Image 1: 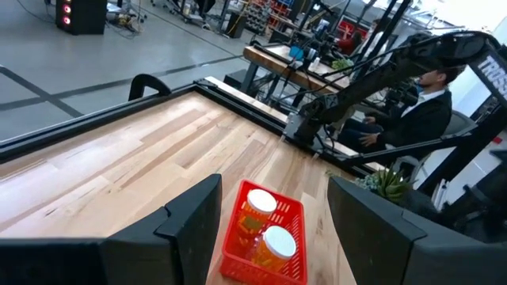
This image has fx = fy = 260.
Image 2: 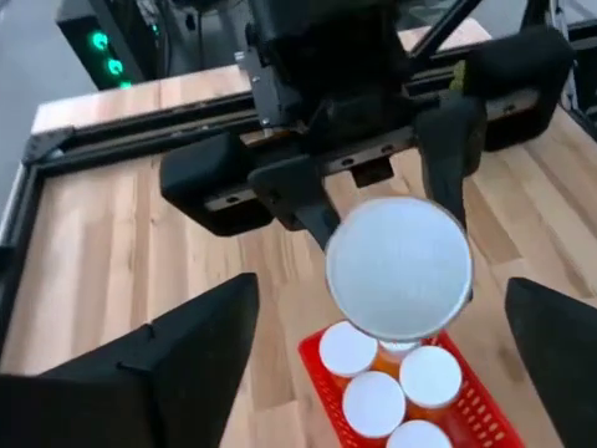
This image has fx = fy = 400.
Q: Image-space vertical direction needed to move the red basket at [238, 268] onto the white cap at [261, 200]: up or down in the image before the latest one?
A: up
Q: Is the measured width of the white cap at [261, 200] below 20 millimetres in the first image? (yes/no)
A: no
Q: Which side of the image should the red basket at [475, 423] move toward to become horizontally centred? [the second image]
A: left
